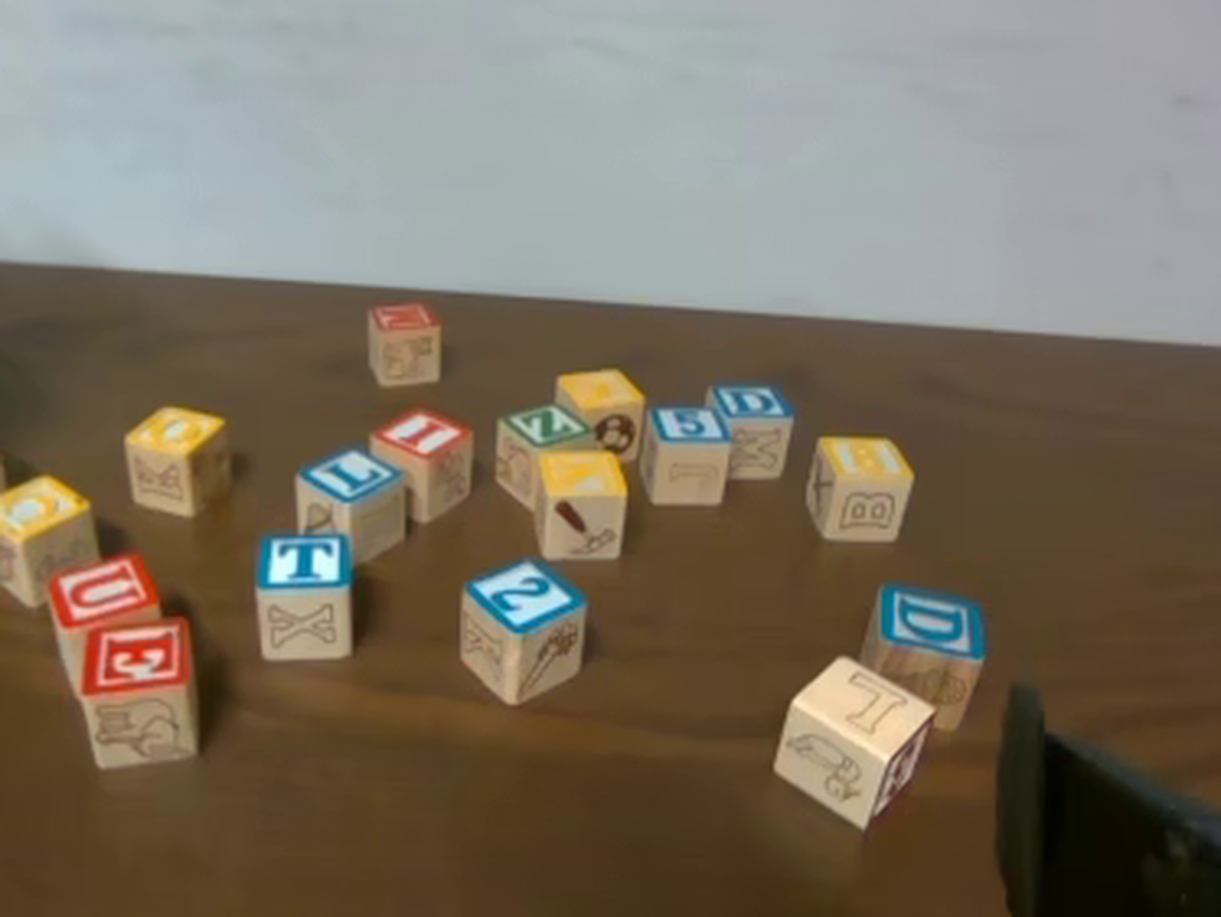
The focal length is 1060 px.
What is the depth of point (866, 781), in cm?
29.5
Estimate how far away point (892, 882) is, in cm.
28.7
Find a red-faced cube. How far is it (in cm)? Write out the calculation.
Pixel: (422, 445)
Opposite edges: (405, 416), (459, 502)
Size in pixels = sqrt((459 - 405)^2 + (502 - 416)^2) = 102 px
Real size ≈ 4.0 cm
Depth = focal length * real size / size in pixels = 1060 * 4.0 / 102 = 41.6 cm
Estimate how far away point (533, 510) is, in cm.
42.2
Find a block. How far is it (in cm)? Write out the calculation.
Pixel: (856, 719)
Opposite edges: (793, 701), (909, 776)
Size in pixels = sqrt((909 - 793)^2 + (776 - 701)^2) = 138 px
Real size ≈ 3.8 cm
Depth = focal length * real size / size in pixels = 1060 * 3.8 / 138 = 29.2 cm
